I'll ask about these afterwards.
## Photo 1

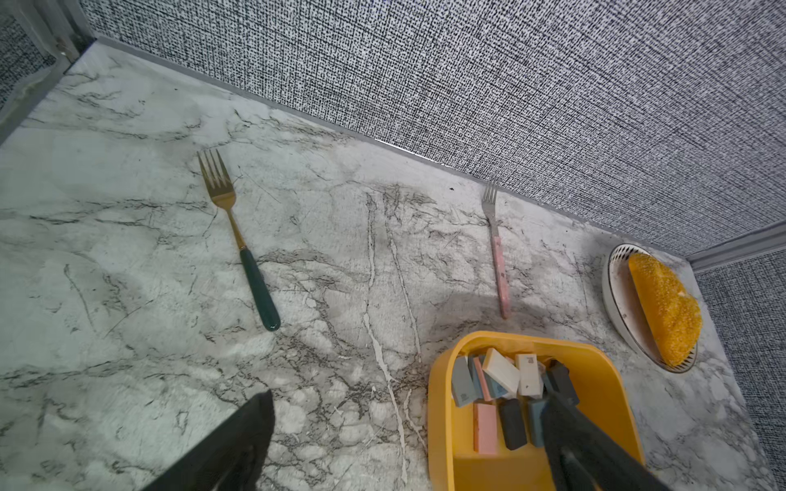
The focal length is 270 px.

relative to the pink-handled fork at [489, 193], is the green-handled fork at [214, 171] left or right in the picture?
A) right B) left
B
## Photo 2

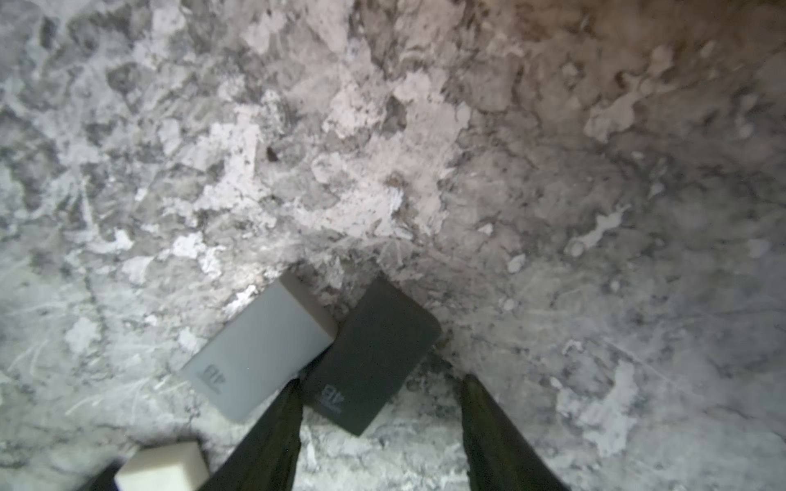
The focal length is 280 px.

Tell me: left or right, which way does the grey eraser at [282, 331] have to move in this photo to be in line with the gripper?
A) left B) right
B
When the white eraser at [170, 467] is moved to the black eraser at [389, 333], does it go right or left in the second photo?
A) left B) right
B
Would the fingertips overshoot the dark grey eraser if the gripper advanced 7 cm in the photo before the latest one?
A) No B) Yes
A
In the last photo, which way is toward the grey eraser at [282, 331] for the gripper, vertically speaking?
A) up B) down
A
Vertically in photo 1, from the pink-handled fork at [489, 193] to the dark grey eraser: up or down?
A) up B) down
B
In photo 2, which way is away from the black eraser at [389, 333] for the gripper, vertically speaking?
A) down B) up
A
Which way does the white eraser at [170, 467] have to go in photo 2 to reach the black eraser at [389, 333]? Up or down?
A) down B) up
B
